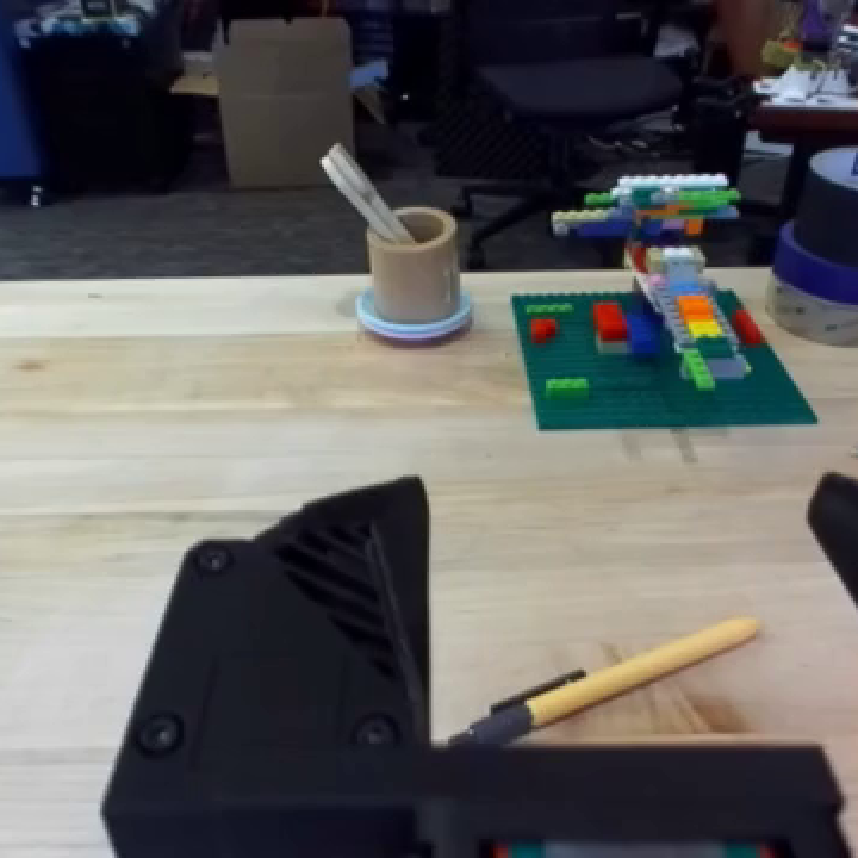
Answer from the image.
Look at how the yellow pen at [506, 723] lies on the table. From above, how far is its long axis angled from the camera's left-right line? 23°
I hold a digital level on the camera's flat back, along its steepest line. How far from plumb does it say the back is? 36°
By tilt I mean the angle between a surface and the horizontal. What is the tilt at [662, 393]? 6°
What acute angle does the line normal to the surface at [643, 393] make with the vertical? 4°
